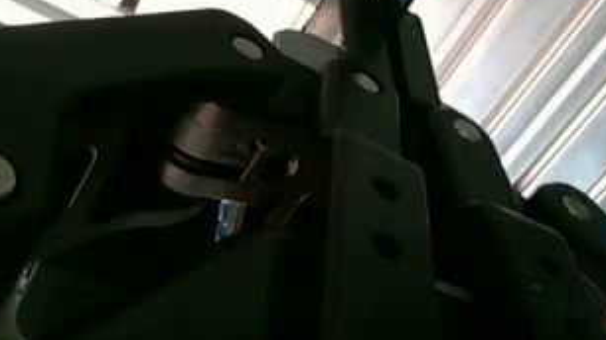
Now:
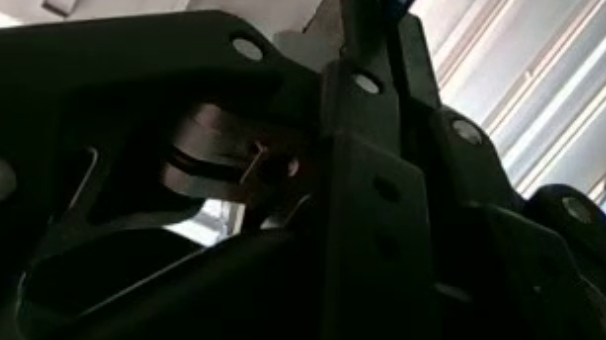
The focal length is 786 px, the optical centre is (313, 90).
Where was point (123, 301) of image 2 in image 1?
on the gripper
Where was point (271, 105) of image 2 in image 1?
on the gripper
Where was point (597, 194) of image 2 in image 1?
out of view
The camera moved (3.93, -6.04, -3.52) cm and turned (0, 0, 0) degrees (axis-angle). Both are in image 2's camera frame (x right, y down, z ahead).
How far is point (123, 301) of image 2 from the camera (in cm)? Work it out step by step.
Same point in image 1: it moves with the camera, so can't triangulate
Estimated depth ≈ 7.4 cm
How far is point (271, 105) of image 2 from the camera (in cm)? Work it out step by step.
Same point in image 1: it moves with the camera, so can't triangulate
Estimated depth ≈ 11.5 cm
